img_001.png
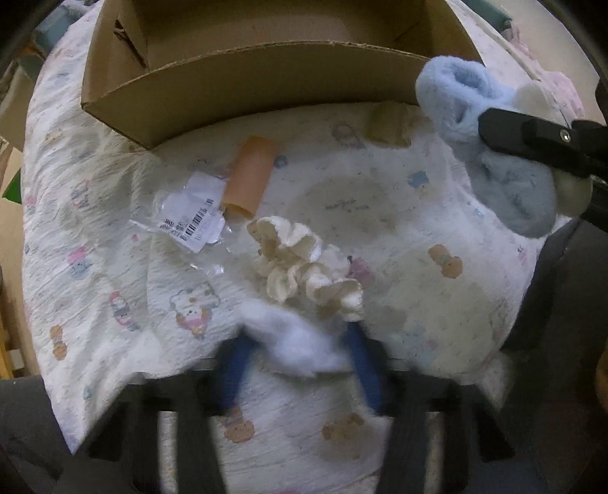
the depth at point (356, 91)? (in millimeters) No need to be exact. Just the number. 142
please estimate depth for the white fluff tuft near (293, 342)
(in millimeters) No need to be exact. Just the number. 113
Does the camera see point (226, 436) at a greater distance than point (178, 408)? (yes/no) yes
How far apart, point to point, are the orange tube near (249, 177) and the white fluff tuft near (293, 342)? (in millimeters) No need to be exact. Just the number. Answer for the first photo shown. 99
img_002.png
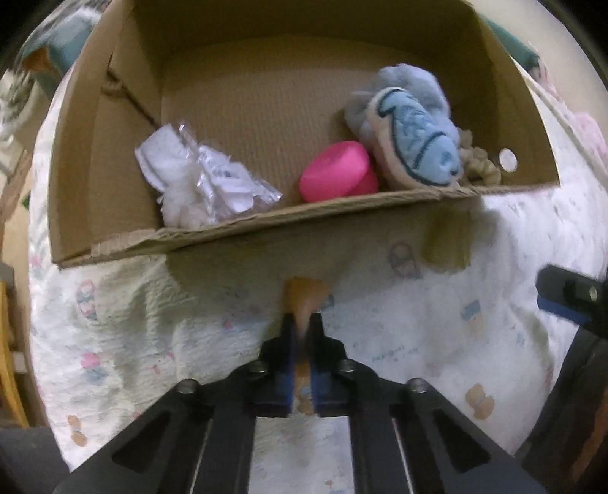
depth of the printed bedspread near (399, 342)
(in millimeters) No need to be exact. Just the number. 126
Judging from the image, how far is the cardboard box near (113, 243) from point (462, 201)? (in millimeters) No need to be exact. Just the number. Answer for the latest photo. 213
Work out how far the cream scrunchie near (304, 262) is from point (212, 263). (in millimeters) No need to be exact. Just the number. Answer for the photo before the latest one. 54
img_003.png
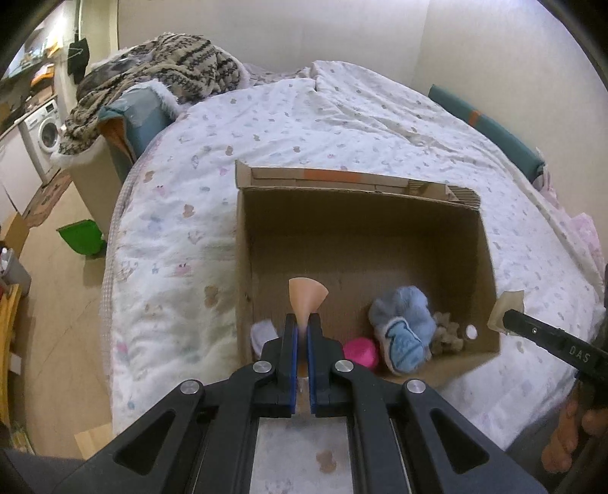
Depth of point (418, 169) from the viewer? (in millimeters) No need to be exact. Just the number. 565
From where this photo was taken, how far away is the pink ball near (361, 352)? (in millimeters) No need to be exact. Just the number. 230
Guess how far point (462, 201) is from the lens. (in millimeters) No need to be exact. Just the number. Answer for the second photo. 152
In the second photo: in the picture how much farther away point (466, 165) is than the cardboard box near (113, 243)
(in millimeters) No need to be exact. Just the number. 101
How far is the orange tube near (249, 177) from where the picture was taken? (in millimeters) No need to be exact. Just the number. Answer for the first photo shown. 136
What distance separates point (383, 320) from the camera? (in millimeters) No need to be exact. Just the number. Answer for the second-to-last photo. 130
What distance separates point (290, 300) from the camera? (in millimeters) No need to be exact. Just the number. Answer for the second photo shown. 125
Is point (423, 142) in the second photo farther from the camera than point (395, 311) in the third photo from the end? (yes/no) no
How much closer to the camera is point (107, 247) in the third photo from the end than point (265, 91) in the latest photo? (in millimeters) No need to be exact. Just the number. 582
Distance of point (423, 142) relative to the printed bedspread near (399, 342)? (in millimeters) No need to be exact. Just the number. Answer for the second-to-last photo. 113
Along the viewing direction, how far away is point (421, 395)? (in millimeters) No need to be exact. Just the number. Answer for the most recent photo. 57
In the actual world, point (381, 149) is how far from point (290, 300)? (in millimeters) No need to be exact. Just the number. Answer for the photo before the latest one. 98
